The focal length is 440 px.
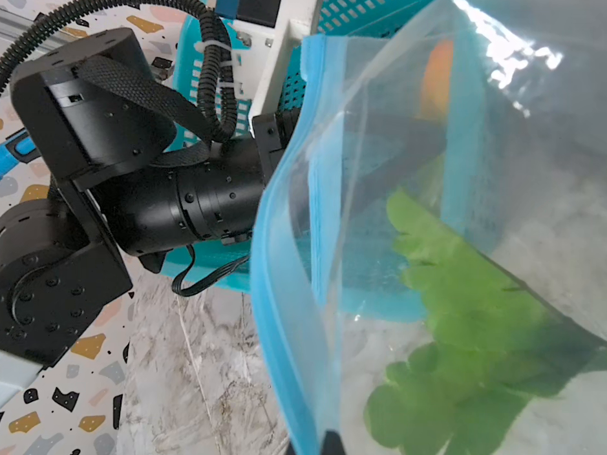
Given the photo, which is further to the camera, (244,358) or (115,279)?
(244,358)

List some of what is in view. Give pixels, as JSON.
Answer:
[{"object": "zipper", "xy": [287, 307]}]

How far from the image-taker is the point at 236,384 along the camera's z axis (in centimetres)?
48.2

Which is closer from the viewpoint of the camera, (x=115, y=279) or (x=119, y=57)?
(x=119, y=57)

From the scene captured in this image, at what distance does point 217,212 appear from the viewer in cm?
25.6

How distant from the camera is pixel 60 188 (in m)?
0.229

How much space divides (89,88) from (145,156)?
41 millimetres

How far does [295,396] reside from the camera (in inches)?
3.44

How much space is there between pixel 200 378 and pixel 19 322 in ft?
1.125

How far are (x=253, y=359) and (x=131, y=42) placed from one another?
329mm

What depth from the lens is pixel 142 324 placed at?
2.355 feet

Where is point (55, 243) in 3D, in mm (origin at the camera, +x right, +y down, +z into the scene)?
(-129, 7, 232)

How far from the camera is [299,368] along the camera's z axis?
0.089 metres

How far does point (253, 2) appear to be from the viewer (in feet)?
0.795

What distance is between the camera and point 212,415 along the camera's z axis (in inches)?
20.14

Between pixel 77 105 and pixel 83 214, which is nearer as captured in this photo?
pixel 77 105

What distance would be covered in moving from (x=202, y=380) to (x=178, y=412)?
72mm

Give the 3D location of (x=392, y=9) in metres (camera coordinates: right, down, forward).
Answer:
(0.075, -0.172, 0.355)
